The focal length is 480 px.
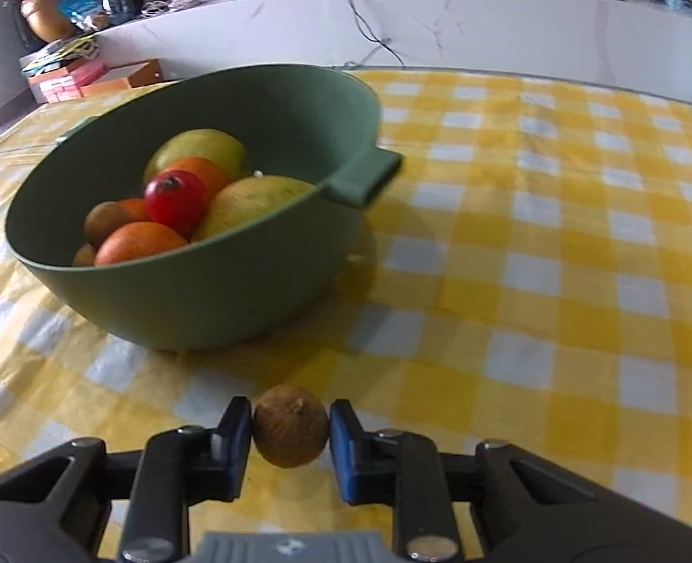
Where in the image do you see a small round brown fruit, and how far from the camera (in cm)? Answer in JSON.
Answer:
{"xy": [291, 426], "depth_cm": 13.0}

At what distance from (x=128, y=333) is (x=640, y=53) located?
1670 millimetres

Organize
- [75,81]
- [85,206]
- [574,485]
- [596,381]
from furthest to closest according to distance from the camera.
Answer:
[75,81] → [85,206] → [596,381] → [574,485]

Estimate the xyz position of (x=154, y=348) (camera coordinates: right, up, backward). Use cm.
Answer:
(-8.9, -3.1, -21.2)

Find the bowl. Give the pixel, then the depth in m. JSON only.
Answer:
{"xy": [197, 307], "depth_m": 0.175}

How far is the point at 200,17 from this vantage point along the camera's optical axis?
1.612 meters

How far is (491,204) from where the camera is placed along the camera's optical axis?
11.06 inches

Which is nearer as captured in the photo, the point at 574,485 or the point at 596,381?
the point at 574,485

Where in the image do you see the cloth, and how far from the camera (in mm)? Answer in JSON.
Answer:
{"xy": [590, 261], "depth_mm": 238}

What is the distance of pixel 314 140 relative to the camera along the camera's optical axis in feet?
0.941

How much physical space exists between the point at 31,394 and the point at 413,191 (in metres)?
0.254

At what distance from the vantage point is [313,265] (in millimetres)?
193

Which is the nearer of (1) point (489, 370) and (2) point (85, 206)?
(1) point (489, 370)

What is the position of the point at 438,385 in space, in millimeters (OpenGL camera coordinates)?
(39, -43, -197)

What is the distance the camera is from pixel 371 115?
0.217 meters

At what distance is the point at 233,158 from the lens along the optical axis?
0.267 m

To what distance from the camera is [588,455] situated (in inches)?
6.44

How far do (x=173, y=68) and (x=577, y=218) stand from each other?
6.433 feet

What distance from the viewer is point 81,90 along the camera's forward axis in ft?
5.828

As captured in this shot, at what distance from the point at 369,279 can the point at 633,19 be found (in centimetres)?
154.0
